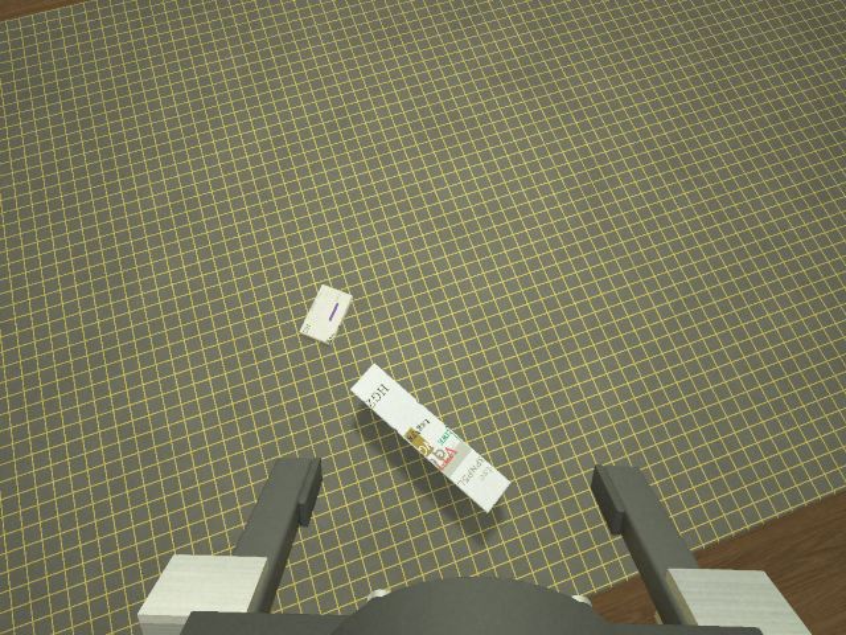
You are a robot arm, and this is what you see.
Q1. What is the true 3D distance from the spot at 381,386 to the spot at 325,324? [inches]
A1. 5 inches.

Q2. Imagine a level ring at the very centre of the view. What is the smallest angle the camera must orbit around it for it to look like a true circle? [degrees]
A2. 16°.

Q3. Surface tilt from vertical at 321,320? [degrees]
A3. 90°.

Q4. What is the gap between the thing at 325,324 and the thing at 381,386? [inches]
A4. 2 inches.

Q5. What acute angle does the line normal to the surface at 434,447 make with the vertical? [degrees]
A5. 0°.

